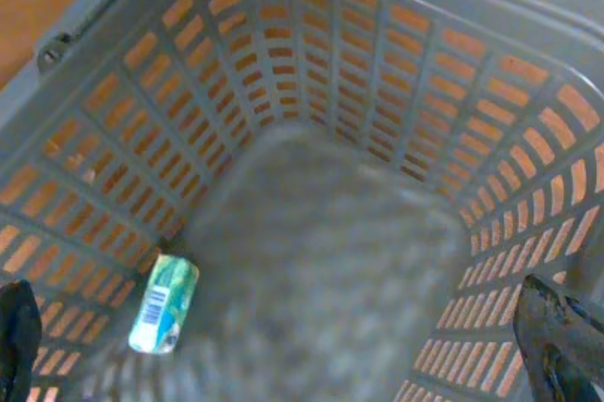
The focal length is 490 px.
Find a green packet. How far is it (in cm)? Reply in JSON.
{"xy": [175, 275], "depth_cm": 39.7}
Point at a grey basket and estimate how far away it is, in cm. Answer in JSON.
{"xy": [444, 117], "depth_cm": 34.8}
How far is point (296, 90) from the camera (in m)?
0.449
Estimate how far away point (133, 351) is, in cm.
42.5
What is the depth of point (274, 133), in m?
0.493
